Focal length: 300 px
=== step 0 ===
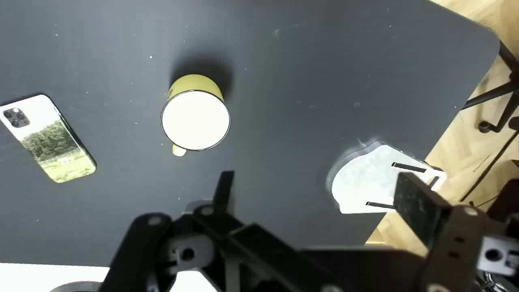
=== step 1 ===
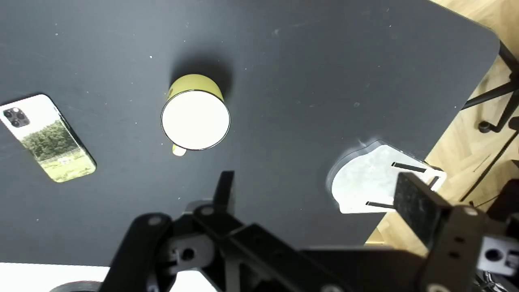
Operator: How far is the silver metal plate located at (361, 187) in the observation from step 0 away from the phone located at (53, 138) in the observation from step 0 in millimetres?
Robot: They're about 583 mm apart.
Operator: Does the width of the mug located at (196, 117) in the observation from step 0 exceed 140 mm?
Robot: No
